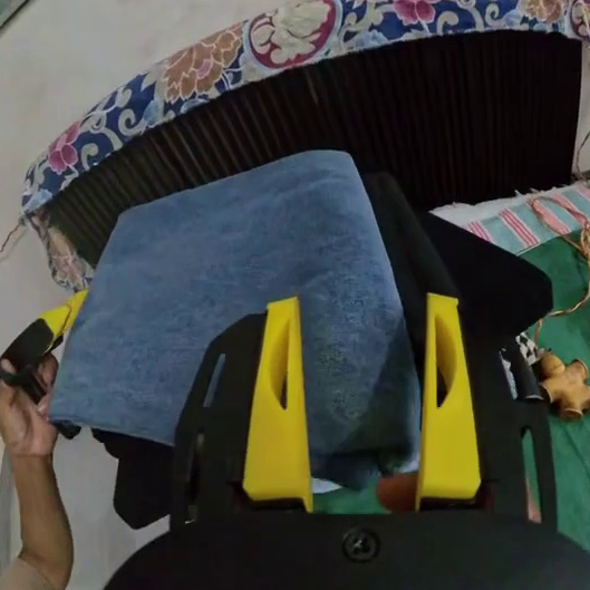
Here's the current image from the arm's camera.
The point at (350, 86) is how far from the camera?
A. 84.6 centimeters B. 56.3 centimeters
B
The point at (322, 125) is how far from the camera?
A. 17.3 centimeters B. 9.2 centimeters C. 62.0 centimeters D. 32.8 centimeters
C
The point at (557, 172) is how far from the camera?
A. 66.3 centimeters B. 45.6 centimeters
A
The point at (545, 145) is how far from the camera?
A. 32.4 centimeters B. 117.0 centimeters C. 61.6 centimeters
C
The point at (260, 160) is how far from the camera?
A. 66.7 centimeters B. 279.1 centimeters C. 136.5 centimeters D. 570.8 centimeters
A
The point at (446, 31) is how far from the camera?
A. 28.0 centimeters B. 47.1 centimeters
B
